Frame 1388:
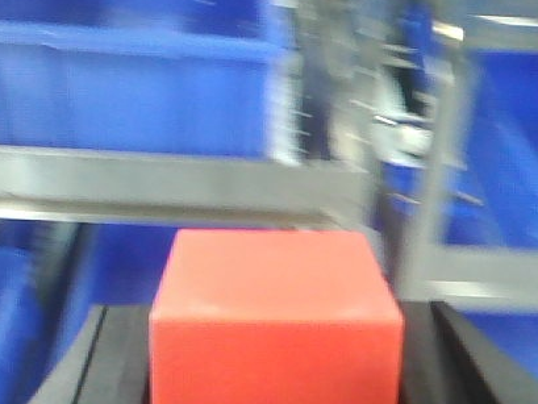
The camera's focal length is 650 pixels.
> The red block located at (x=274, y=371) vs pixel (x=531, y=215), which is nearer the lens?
The red block located at (x=274, y=371).
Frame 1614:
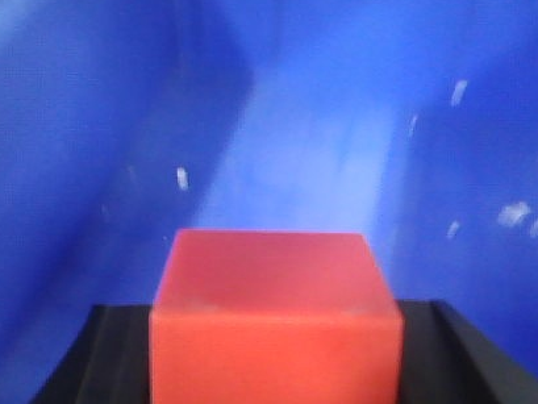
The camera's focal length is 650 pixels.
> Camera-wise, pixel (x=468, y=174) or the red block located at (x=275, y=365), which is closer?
The red block located at (x=275, y=365).
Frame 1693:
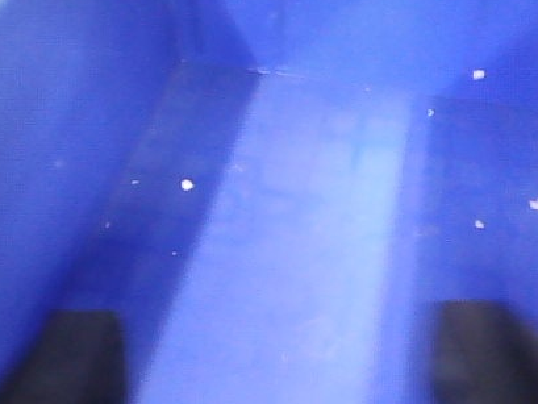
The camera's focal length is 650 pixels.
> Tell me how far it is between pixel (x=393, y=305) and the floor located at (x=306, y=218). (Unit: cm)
About 8 cm.
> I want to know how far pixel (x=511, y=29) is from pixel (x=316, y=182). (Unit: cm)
About 16 cm.
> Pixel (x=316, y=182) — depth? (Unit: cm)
About 43 cm.
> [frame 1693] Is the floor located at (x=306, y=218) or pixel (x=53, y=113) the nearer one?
Pixel (x=53, y=113).
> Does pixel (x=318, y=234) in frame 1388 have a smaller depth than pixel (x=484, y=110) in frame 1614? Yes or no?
Yes.
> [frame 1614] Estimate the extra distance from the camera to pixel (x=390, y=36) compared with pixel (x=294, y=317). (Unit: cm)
About 39 cm.
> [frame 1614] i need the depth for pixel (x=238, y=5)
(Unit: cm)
About 49 cm.
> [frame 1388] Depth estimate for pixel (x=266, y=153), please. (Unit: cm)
About 77 cm.
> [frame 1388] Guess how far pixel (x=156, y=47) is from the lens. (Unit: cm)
About 66 cm.
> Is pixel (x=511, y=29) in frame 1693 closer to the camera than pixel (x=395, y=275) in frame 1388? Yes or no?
Yes.
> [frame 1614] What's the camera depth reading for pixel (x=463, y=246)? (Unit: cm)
About 43 cm.
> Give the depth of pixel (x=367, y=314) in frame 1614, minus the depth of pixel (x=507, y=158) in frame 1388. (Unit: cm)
-88 cm.
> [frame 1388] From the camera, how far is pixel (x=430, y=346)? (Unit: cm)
About 10 cm.
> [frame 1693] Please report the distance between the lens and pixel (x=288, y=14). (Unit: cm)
About 46 cm.
